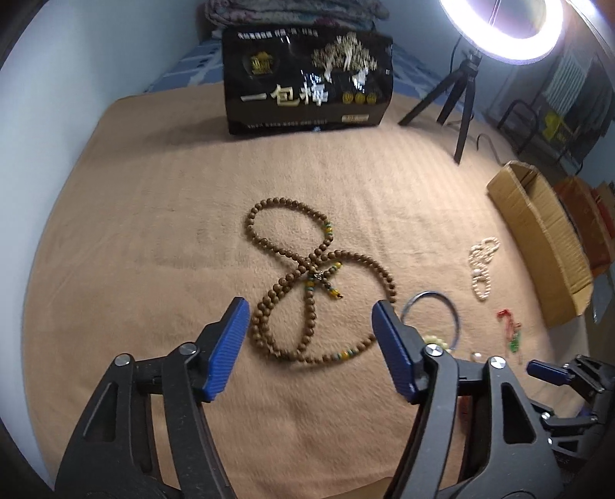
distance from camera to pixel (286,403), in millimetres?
Around 149 millimetres
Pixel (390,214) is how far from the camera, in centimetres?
Around 25 centimetres
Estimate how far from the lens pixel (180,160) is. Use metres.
Around 0.25 metres
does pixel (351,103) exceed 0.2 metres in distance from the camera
Yep
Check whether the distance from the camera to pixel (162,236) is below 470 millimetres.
Yep
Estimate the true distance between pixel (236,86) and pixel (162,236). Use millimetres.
Around 187 millimetres
